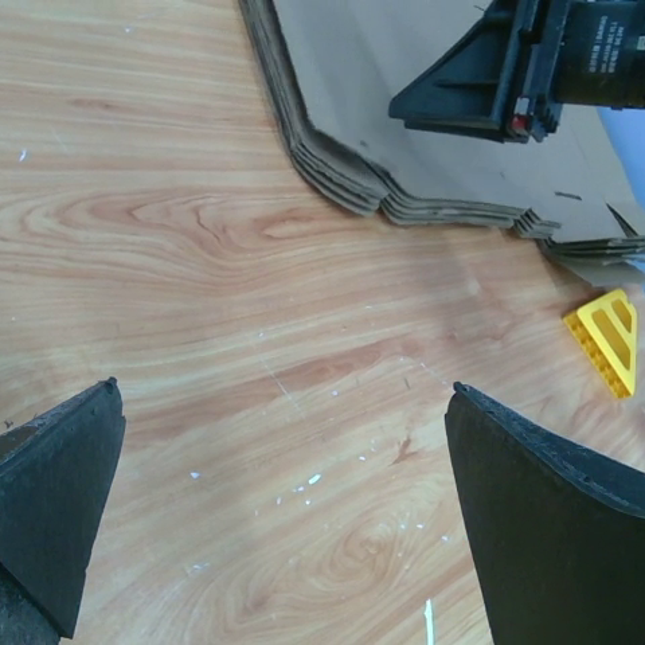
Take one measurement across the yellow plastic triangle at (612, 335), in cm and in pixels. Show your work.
Real size ≈ 8.0 cm
Opposite edges: (591, 302), (636, 370)
Apparent size = √((636 − 591)² + (370 − 302)²) = 82 px
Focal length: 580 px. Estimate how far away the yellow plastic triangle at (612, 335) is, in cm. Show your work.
Distance = focal length × real size / apparent size = 580 × 8.0 / 82 = 56.6 cm
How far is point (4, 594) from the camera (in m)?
0.086
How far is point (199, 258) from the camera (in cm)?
31.8
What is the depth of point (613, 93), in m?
0.325
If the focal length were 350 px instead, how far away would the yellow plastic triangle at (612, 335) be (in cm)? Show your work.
Distance = focal length × real size / apparent size = 350 × 8.0 / 82 = 34.1 cm
